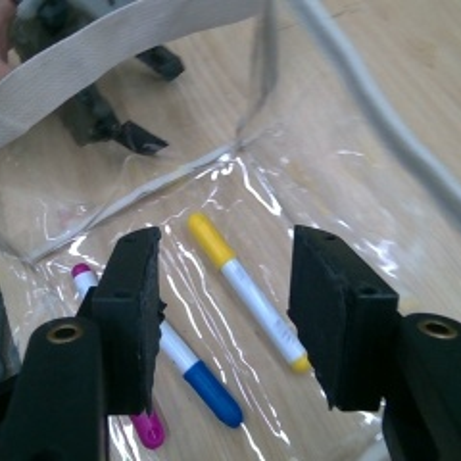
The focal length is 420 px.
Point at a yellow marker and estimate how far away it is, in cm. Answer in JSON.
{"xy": [208, 235], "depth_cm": 31.1}
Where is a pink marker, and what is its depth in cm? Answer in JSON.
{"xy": [148, 425], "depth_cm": 26.5}
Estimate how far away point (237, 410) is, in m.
0.266
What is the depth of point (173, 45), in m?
0.404
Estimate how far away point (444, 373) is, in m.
0.058
